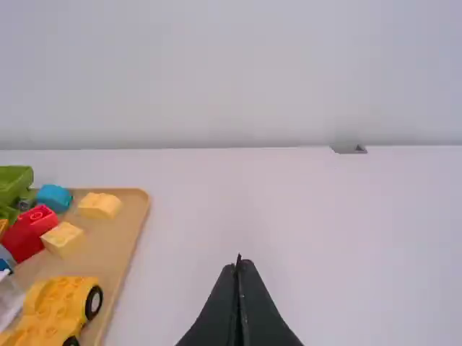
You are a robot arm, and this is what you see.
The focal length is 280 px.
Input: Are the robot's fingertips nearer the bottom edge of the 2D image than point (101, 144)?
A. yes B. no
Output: A
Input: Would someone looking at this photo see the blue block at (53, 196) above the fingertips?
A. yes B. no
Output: A
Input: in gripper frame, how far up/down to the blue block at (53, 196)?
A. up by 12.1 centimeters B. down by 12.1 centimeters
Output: B
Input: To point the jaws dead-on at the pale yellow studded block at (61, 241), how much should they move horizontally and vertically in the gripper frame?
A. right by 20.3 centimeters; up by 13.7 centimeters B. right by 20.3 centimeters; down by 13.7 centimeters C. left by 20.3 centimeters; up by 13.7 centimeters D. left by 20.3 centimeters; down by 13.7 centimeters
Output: D
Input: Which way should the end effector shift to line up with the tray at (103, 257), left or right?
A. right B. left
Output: B
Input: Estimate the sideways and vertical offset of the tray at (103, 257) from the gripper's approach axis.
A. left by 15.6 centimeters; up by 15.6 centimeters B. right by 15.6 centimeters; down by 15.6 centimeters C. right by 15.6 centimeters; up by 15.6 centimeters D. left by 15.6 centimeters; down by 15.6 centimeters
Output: D
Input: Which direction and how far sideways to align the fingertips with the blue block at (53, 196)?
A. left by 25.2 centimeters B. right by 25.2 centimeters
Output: A
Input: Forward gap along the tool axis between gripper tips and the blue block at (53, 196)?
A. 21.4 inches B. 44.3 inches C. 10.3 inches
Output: C
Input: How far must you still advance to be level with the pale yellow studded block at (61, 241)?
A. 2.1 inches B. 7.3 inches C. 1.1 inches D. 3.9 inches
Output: B
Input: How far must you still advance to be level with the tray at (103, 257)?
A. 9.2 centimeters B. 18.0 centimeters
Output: B
